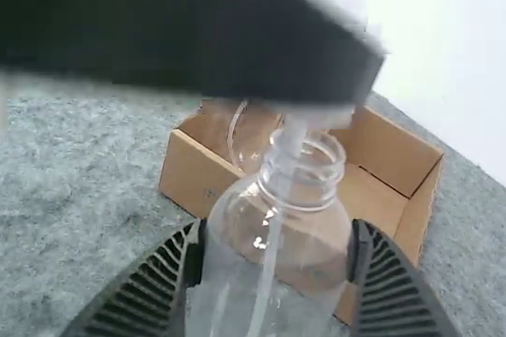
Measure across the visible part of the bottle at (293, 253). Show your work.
True size ~ 4.0 cm
Edge pixels: (206, 245), (346, 258)
Size in the image = sqrt((346 - 206)**2 + (258 - 245)**2) = 141 px
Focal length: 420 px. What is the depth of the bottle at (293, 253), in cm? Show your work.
Distance from the camera = focal length * true size / size in the image = 420 * 4.0 / 141 = 11.9 cm
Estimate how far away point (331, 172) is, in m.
0.111
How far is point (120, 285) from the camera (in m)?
0.097
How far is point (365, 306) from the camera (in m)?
0.092
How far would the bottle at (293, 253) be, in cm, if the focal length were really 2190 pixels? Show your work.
Distance from the camera = focal length * true size / size in the image = 2190 * 4.0 / 141 = 62.1 cm
